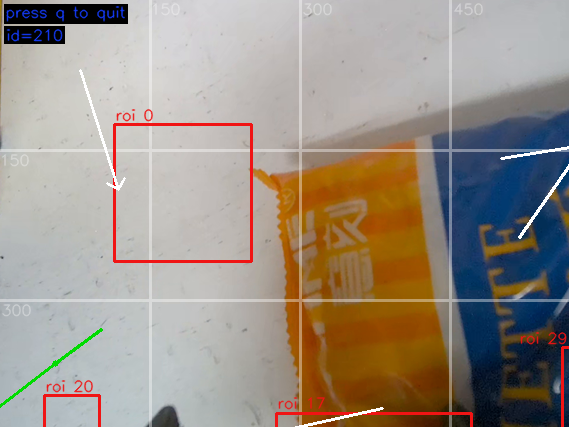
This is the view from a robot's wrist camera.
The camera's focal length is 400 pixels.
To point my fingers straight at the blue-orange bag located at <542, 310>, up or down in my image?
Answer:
up
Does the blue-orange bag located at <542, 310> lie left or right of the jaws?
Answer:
right
